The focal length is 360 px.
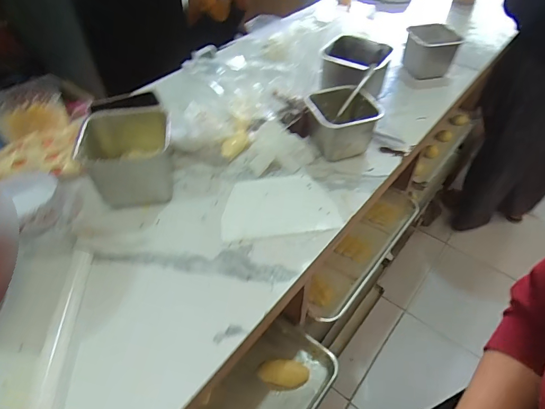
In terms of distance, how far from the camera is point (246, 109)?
2.316 ft

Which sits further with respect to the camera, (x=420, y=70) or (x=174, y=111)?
(x=420, y=70)

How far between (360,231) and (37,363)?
638 mm

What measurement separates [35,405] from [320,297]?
495 mm

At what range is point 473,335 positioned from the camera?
125.7cm

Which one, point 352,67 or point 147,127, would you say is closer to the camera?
point 147,127

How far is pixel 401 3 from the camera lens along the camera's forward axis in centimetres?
127.6

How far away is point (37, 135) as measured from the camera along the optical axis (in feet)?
1.994

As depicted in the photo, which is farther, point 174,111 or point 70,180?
point 174,111

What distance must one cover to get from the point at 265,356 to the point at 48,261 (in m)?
0.390

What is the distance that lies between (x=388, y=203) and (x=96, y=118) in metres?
0.671

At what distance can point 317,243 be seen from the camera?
55.5cm

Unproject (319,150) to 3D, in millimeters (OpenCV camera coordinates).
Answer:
(90, -104, 692)

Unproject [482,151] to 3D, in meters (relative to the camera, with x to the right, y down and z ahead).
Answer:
(0.845, -0.212, 1.446)

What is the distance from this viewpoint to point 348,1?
124.7 cm

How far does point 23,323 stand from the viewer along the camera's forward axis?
46.3 cm

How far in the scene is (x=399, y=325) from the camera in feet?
4.297

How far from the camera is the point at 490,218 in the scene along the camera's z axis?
1622mm

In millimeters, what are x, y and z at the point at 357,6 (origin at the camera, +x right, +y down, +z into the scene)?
(305, -713, 1290)

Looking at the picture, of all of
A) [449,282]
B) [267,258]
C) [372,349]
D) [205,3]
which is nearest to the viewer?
[267,258]

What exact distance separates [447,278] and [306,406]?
1.161 metres

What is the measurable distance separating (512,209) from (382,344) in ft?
2.963

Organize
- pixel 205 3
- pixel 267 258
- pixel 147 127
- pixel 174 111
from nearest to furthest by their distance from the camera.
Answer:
pixel 267 258, pixel 147 127, pixel 174 111, pixel 205 3
